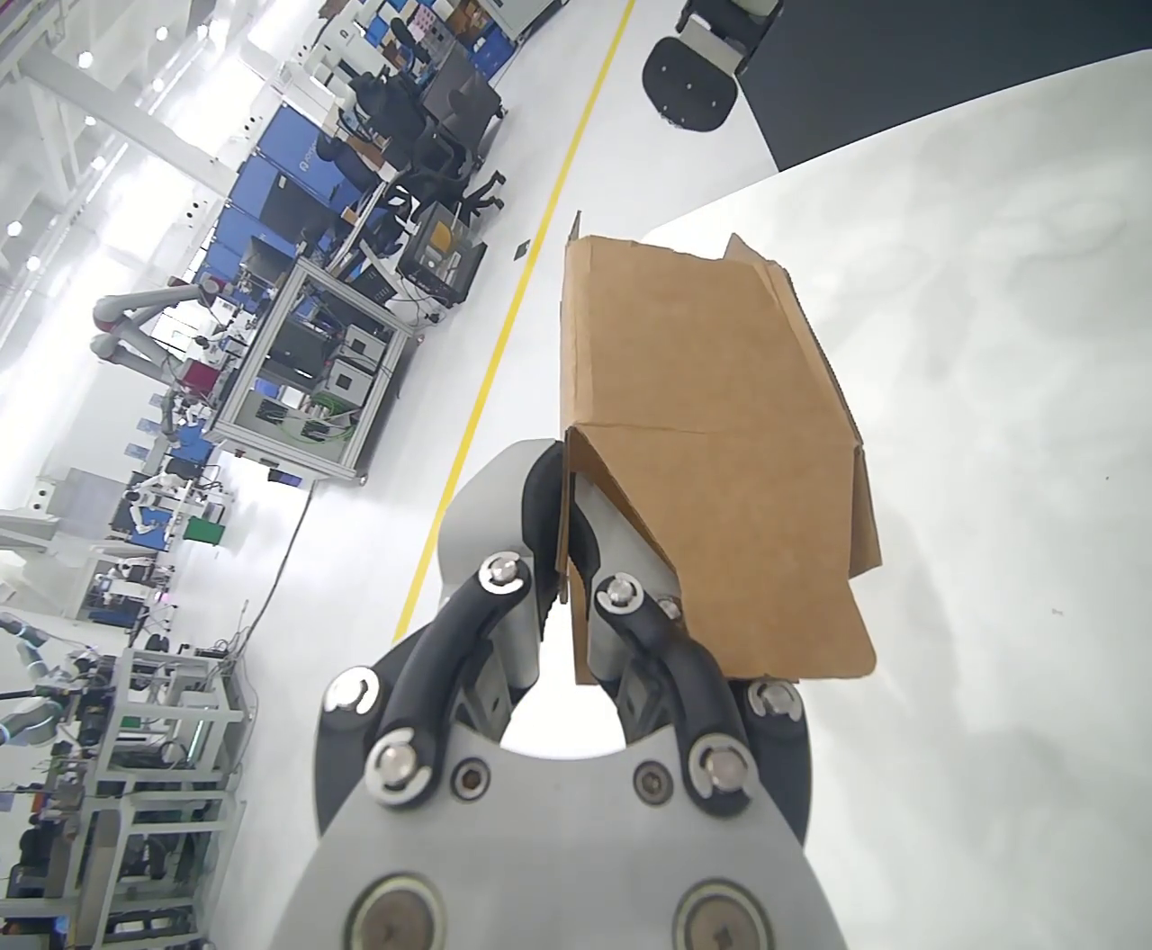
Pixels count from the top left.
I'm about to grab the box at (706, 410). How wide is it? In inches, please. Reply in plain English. To fit around the box at (706, 410), the fingers should spread 3.2 inches.
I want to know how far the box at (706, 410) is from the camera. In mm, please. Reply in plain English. Along the camera's viewing axis, the box at (706, 410) is 114 millimetres out.
